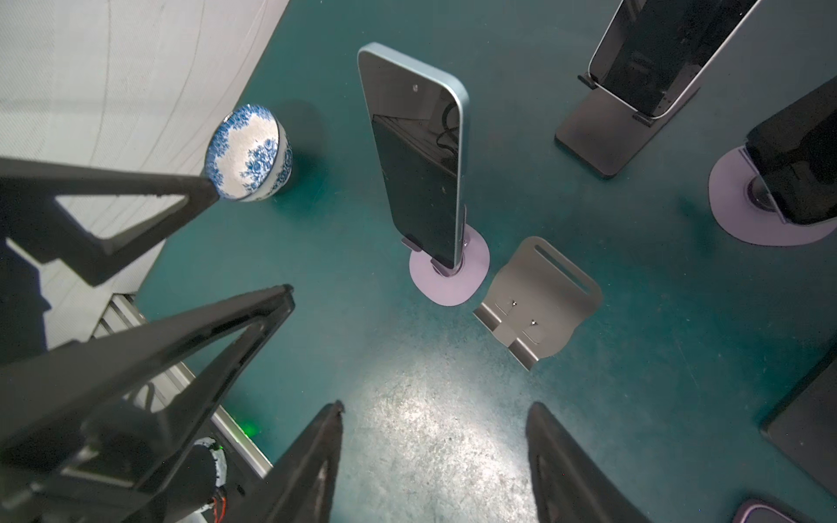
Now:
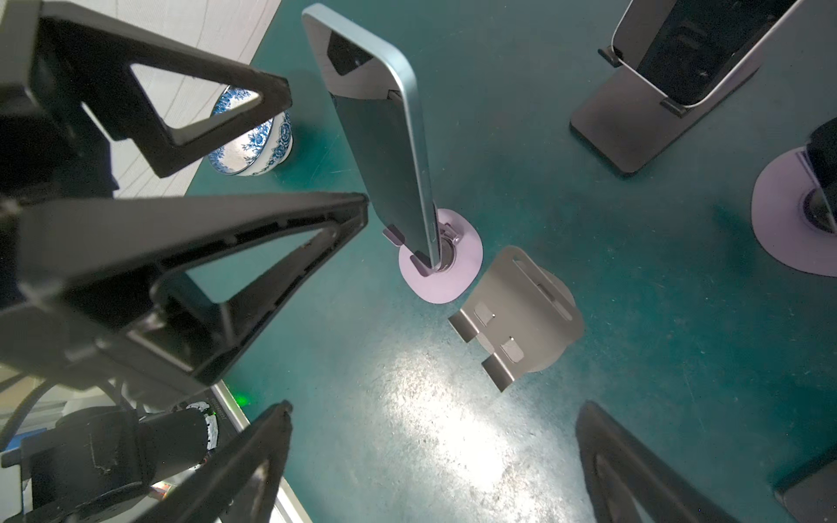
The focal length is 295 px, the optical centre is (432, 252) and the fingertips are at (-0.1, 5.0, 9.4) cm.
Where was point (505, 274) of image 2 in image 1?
[525, 264]
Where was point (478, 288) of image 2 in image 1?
[495, 284]
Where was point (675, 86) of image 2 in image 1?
[644, 103]
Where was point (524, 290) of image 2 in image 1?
[544, 276]
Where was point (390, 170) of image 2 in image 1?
[422, 180]
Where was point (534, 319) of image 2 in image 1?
[554, 301]
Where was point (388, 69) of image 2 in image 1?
[449, 93]
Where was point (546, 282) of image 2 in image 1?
[567, 264]
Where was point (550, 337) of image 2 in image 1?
[570, 315]
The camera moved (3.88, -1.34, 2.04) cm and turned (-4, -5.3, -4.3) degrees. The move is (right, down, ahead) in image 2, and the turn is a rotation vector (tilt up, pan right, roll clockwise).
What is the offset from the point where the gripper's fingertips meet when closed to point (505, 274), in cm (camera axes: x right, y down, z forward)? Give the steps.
Match in image 1: (525, 264)
Lens distortion: small
Without the rotation = (525, 264) rotated by (4, 5.3, 4.3) degrees = (555, 252)
Parallax in x = 555 - 505 = 50 px
Pixels from centre = 555 - 432 = 123 px
Depth = (focal length * move right - pixels from centre * move ahead) / parallax = (295 * 3.88 - 123 * 2.04) / 50 = (1144.6 - 250.92) / 50 = 893.68 / 50 = 17.9 cm
Right of the camera = (x - centre x) * depth / focal length = (505 - 432) * 17.9 / 295 = 4.4 cm
Down from the camera = (y - centre y) * depth / focal length = (274 - 252) * 17.9 / 295 = 1.3 cm
From the fingertips = (right, down, depth) - fingertips = (4.4, 1.3, 17.9) - (-0.1, 5.0, 9.4) = (4.5, -3.7, 8.5) cm
Between the fingers? no
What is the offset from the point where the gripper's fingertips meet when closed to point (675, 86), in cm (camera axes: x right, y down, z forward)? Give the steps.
Match in image 1: (644, 103)
Lens distortion: small, but non-square pixels can throw off triangulation
Depth ~ 18.0 cm
Right of the camera ~ 14.9 cm
Down from the camera ~ -9.5 cm
From the fingertips = (right, down, depth) - fingertips = (14.9, -9.5, 18.0) - (-0.1, 5.0, 9.4) = (15.0, -14.5, 8.6) cm
Between the fingers? no
